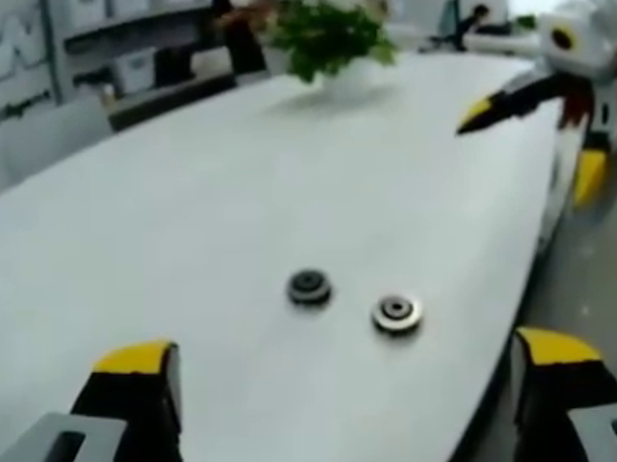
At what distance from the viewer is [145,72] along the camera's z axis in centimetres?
201.8

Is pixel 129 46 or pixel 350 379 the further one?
pixel 129 46

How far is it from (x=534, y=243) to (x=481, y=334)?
15.8cm

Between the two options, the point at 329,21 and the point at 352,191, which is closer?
the point at 352,191

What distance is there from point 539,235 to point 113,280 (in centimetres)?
54.3

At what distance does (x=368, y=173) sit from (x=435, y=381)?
37.3cm

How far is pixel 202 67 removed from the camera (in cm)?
227.4

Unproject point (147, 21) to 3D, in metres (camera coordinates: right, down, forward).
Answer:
(-1.283, -1.530, 2.085)

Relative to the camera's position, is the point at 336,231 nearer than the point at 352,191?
Yes

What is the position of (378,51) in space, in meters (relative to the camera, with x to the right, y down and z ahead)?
(0.184, -0.481, 0.828)

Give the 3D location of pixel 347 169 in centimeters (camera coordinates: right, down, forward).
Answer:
(6.5, -10.2, 56.9)

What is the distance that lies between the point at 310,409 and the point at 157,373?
0.190m

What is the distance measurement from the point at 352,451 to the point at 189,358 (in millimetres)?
167

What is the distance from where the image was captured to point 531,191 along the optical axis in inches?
17.13

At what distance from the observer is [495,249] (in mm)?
355

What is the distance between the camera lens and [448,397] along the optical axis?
0.761 feet

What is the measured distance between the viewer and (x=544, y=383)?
72 millimetres

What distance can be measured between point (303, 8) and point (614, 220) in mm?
923

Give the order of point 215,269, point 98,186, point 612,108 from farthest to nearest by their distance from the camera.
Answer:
1. point 98,186
2. point 215,269
3. point 612,108

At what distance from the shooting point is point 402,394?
244mm

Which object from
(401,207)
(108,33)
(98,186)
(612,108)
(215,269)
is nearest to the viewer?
(612,108)

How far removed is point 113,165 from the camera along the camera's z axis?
77.0 centimetres

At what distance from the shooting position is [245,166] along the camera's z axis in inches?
25.19
